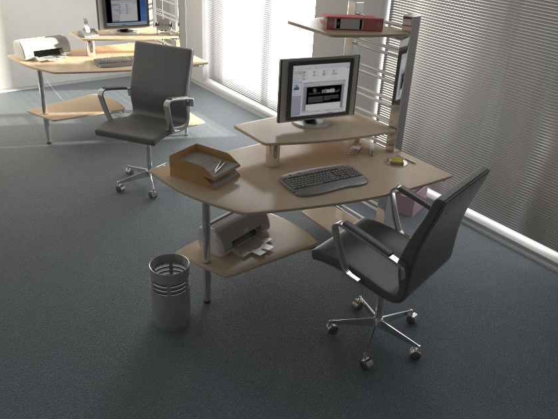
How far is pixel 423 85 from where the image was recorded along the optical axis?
4541mm

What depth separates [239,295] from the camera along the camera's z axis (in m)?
3.55

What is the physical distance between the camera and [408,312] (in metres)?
3.35

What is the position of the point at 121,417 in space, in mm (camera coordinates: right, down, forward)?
(-707, 934, 2717)

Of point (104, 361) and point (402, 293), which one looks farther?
point (104, 361)

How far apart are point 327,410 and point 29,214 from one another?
2658 millimetres

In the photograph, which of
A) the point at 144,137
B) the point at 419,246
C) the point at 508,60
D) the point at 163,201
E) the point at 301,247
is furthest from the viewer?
the point at 163,201

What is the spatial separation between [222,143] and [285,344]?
2850 millimetres

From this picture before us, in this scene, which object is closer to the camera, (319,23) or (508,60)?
(319,23)

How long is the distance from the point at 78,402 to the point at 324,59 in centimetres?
221

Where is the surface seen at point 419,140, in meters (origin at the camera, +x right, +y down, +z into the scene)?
(1.13, -0.55, 4.71)

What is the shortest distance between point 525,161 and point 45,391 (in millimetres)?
3226

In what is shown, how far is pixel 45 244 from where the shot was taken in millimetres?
3951

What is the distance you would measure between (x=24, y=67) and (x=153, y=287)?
4593mm

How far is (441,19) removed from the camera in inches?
167

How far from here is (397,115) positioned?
3587 millimetres

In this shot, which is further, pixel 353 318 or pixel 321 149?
pixel 321 149

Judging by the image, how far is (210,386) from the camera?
290 centimetres

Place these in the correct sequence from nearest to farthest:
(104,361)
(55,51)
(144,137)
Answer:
(104,361) → (144,137) → (55,51)

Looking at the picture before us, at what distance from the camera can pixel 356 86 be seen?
11.8ft

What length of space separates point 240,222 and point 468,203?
1305 millimetres

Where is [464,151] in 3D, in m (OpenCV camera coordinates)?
(1.39, -0.44, 4.39)

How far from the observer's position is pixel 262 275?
12.3 ft
